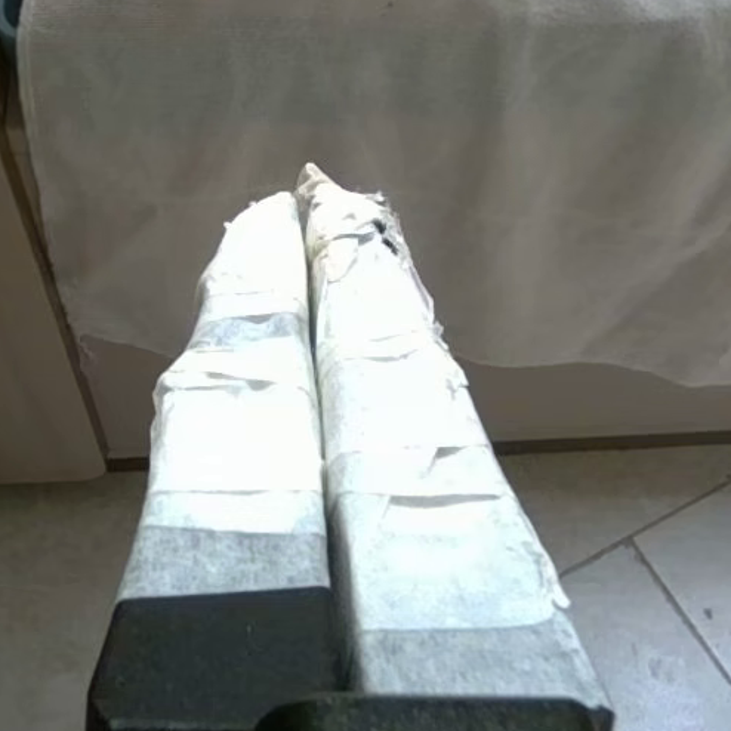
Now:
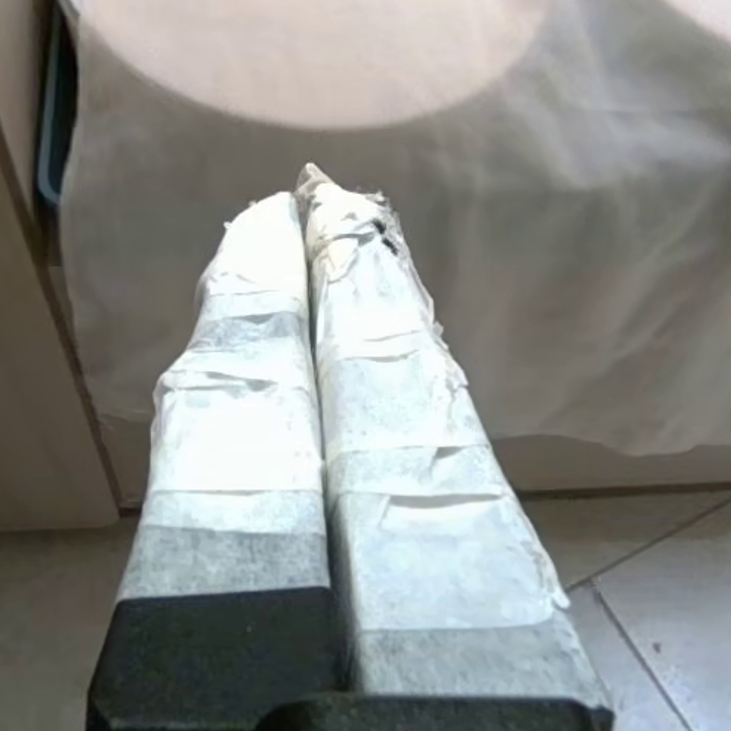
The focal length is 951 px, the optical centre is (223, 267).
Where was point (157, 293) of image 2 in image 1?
[135, 169]
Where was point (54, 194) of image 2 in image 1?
[10, 27]
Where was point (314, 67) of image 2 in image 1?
out of view
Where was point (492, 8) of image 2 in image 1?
out of view
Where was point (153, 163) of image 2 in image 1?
out of view
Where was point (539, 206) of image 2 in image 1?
[608, 41]
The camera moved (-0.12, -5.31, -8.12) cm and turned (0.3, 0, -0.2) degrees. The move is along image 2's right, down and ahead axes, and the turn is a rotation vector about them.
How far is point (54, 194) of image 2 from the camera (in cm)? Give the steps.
Match in image 1: (10, 27)
Lens distortion: small
Corrected for the turn = (10, 27) rotated by (-0.3, 0, 0.2) degrees = (11, 32)
Shift in y = 32 - 194 = -162 px
Pixels from centre = 32 - 267 = -235 px
Depth = (focal length * move down - pixels from centre * move ahead) / shift = (951 * (-5.31) - (-235) * (-8.12)) / (-162) = (-5049.81 - 1908.2) / (-162) = -6958.01 / (-162) = 43.0 cm
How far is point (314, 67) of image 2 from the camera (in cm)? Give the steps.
Match in image 1: out of view, so can't triangulate
Depth by eye: about 41.9 cm
